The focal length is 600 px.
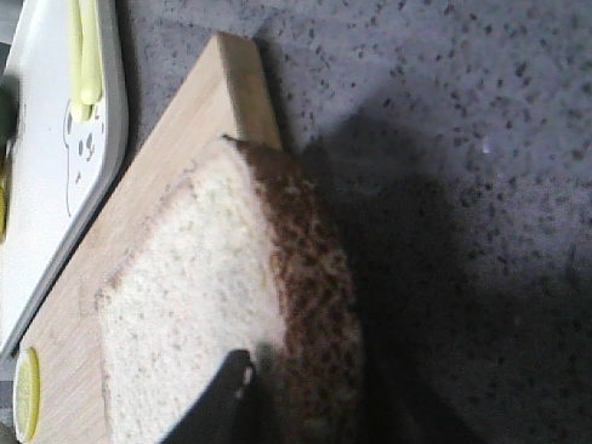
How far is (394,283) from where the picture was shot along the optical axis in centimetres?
15.1

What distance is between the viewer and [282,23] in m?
0.205

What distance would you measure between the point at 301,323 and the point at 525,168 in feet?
0.191

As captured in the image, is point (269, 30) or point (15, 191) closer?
point (269, 30)

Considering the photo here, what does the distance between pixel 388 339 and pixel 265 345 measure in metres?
0.050

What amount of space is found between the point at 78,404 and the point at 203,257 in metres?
0.205

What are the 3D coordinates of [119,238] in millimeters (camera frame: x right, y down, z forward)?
(-80, 7, 274)

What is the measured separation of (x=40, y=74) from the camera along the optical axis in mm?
506

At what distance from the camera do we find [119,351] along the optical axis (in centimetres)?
20.4

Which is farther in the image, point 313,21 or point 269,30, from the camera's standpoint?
point 269,30

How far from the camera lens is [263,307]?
0.371 ft

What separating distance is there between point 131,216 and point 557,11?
7.67 inches

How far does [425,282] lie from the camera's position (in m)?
0.143

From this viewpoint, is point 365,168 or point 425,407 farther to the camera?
point 365,168

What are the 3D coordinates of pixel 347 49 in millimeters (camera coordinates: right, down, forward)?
(15, -50, 175)

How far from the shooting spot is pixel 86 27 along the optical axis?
0.376 m

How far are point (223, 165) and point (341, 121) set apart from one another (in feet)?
0.179

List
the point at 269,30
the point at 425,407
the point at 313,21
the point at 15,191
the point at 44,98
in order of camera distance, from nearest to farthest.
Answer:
the point at 425,407 → the point at 313,21 → the point at 269,30 → the point at 44,98 → the point at 15,191

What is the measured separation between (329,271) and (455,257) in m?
0.041

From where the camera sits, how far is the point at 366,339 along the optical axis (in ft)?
0.522

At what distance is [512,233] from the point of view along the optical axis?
4.91 inches

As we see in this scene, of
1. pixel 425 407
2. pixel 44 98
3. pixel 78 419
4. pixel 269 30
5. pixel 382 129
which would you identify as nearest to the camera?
pixel 425 407

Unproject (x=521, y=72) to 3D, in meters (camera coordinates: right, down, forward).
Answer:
(0.047, -0.031, 0.126)
